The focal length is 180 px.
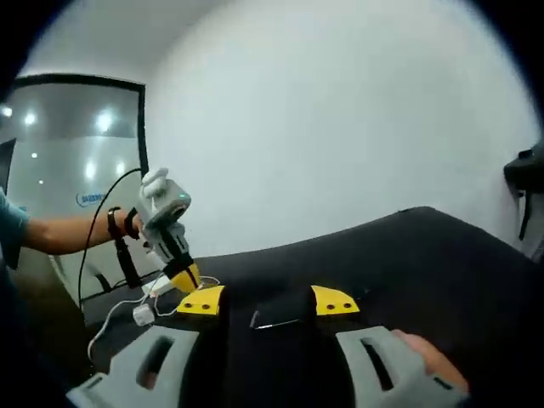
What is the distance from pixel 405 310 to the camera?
0.410 feet

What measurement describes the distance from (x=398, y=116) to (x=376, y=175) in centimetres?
23.6

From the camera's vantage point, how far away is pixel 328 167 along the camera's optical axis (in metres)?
0.58

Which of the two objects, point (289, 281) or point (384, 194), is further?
point (384, 194)

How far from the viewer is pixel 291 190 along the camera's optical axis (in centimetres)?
64.3

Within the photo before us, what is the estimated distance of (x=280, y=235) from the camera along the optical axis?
26.92 inches

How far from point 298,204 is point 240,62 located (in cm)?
73.3

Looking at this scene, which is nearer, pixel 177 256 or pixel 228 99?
pixel 177 256

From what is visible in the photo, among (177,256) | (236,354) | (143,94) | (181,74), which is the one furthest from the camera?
(143,94)

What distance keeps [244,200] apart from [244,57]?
0.70 m

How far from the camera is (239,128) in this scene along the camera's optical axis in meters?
0.70

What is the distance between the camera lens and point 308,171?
0.61 meters

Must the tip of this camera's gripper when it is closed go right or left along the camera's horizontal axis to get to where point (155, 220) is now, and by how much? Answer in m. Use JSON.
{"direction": "left", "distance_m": 0.170}

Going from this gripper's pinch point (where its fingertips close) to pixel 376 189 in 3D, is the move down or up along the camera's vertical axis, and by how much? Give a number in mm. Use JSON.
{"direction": "up", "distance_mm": 100}

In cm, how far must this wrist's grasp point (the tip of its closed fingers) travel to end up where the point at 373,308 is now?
13.2

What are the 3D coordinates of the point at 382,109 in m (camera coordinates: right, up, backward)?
(0.386, 0.326, -0.466)

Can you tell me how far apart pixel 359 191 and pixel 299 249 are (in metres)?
0.28

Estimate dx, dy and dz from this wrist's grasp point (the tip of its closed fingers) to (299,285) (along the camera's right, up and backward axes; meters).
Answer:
(0.041, -0.094, -0.174)

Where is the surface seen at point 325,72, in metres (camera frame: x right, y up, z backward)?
(0.209, 0.499, -0.525)

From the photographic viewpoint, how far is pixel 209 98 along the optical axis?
0.76 metres

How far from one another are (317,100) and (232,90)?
0.40 meters

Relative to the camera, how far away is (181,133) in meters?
0.86

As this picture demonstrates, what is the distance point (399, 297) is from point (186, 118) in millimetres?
1098

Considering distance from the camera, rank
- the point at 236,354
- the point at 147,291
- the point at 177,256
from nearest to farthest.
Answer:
1. the point at 236,354
2. the point at 177,256
3. the point at 147,291

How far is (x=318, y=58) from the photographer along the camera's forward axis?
522 millimetres

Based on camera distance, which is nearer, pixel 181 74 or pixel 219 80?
pixel 219 80

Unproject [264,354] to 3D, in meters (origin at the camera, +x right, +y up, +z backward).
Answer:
(-0.007, -0.165, -0.143)
